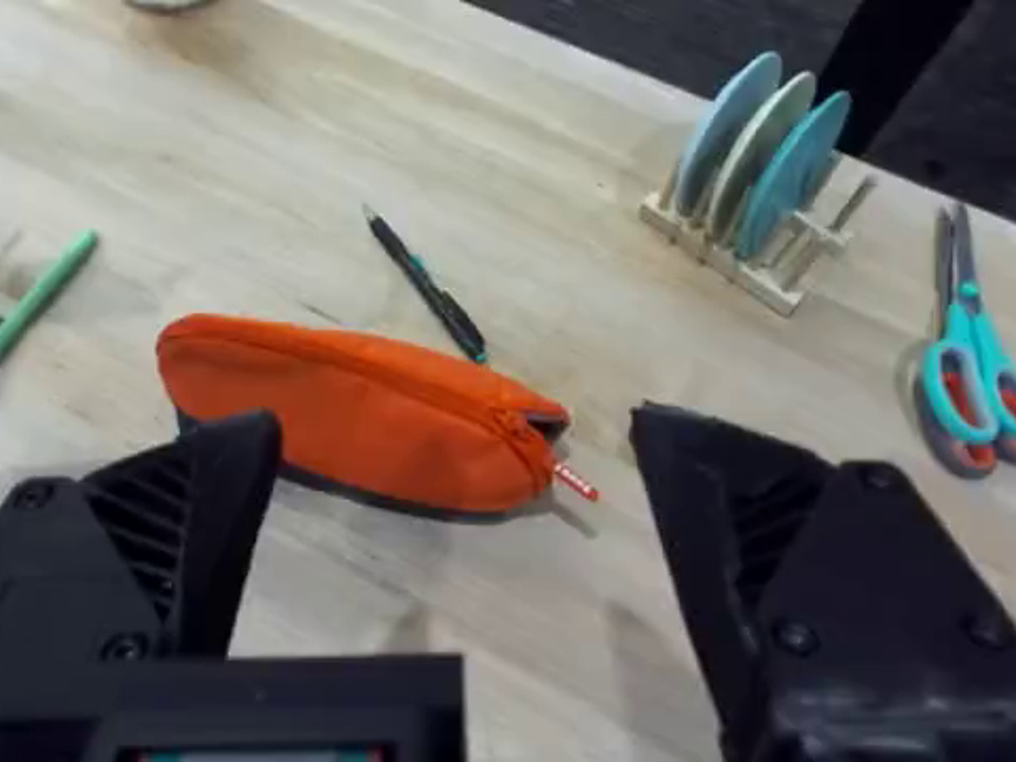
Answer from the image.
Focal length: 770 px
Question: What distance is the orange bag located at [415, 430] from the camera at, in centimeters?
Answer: 40.4 cm

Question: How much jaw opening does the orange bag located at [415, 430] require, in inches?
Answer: 3.5 in

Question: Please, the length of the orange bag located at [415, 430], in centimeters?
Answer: 22.4 cm

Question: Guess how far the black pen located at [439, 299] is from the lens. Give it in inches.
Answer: 20.4 in

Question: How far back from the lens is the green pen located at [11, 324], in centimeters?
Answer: 49.7 cm

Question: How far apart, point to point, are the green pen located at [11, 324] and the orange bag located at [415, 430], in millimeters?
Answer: 286 mm

